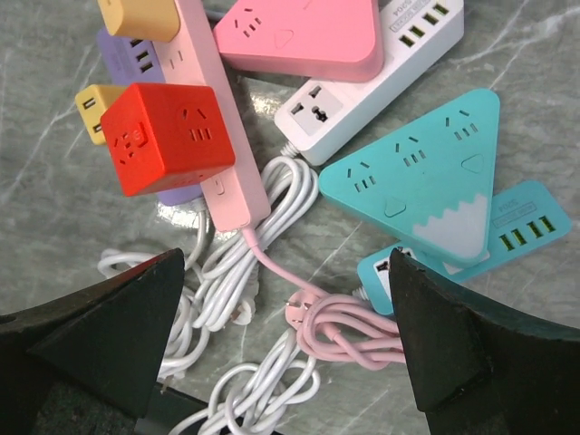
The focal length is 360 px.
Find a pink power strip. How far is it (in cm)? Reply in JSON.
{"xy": [329, 40], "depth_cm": 24.4}
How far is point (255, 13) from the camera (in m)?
0.269
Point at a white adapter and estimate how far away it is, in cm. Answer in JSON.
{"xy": [327, 112], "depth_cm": 27.0}
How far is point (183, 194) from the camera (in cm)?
30.3
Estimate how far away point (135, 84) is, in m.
0.209
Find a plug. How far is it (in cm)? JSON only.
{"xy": [151, 20], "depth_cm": 24.1}
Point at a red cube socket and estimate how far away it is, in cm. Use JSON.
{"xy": [166, 133], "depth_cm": 21.5}
